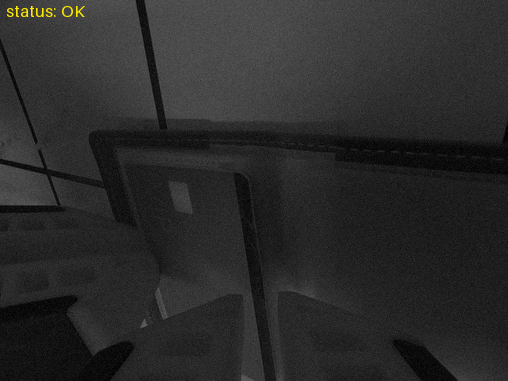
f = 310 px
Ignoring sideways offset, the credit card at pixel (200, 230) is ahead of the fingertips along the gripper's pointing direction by 2 cm.
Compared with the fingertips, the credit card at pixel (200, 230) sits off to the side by 2 cm left.
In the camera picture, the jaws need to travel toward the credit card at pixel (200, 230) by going up.
